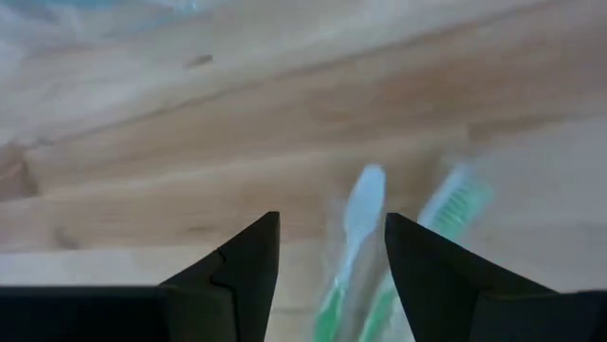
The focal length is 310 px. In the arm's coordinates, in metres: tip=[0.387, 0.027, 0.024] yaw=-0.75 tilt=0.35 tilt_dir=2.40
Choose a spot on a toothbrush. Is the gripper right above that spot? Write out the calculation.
Toothbrush: pixel (365, 200)
Spot straight below the gripper: (352, 187)
Error right in the image ≈ 0.006 m
Error up in the image ≈ -0.007 m
Image right, in the arm's axes = (cos(yaw), sin(yaw)) = (cos(-0.75), sin(-0.75)) = (0.732, -0.682)
Image up, in the arm's axes = (-sin(yaw), cos(yaw)) = (0.682, 0.732)
Move = error right × image right + error up × image up = 0.006 × (0.732, -0.682) + (-0.007) × (0.682, 0.732) = (0.000, -0.009) m
New position = tip + move = (0.387, 0.027) + (0.000, -0.009) = (0.387, 0.018) m
Length of the move = √(0.000² + (-0.009)²) = 0.009 m
Lined up (within 0.02 m)? 0.009 < 0.02, so yes
